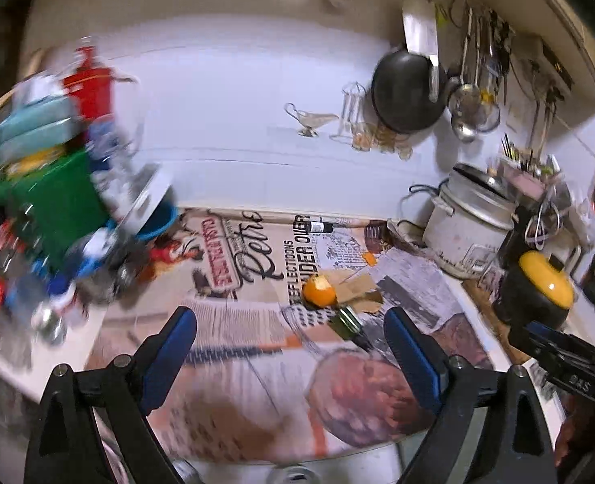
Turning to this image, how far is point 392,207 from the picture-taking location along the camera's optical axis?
2.326 ft

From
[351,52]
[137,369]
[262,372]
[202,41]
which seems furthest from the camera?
[351,52]

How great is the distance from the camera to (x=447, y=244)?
574 mm

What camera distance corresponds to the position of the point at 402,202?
70.3 cm

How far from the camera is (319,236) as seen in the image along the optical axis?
662 millimetres

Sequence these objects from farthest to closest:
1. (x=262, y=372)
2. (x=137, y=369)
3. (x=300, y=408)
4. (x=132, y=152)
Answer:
1. (x=132, y=152)
2. (x=262, y=372)
3. (x=300, y=408)
4. (x=137, y=369)

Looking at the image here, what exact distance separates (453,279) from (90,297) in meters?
0.850

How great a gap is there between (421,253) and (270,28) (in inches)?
27.26

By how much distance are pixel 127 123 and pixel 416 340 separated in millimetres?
686

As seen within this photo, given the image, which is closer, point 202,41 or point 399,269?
point 202,41

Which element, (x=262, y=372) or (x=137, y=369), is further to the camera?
(x=262, y=372)

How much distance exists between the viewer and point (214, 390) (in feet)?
0.954

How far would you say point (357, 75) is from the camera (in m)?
0.481

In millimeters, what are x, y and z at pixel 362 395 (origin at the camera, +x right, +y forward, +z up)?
(99, 315, -232)

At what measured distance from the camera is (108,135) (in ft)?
1.177

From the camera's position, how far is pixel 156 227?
51.6 centimetres

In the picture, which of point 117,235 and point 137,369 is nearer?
point 137,369

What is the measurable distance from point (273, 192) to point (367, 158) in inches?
10.42

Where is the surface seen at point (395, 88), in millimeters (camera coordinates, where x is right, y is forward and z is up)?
(218, 440, 337)

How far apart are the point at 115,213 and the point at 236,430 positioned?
46.4 centimetres

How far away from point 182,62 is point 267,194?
407mm

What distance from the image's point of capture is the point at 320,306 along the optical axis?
0.435 metres

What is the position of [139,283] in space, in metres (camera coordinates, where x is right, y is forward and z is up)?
(-0.315, 0.418, -0.083)
